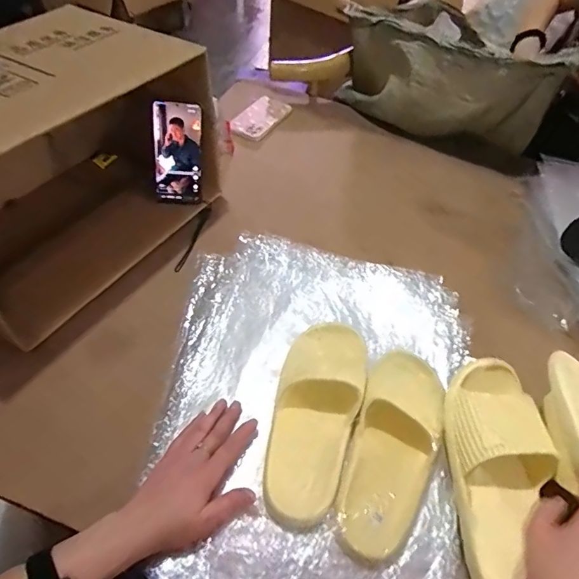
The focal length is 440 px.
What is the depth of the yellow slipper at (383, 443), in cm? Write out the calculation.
Edges: (419, 358), (363, 560)
Real size parallel to the image plane: about 24.0 cm
Size in the image = sqrt((419 - 363)^2 + (560 - 358)^2) = 210 px
Depth = focal length * real size / size in the image = 440 * 24.0 / 210 = 50.3 cm
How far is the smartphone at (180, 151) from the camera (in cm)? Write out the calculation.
Edges: (177, 102), (177, 201)
Real size parallel to the image plane: about 15.4 cm
Size in the image = 201 - 102 = 99 px
Depth = focal length * real size / size in the image = 440 * 15.4 / 99 = 68.4 cm
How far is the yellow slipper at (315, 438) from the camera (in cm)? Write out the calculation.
Edges: (335, 323), (293, 529)
Real size parallel to the image plane: about 25.3 cm
Size in the image = sqrt((335 - 293)^2 + (529 - 323)^2) = 210 px
Depth = focal length * real size / size in the image = 440 * 25.3 / 210 = 53.0 cm
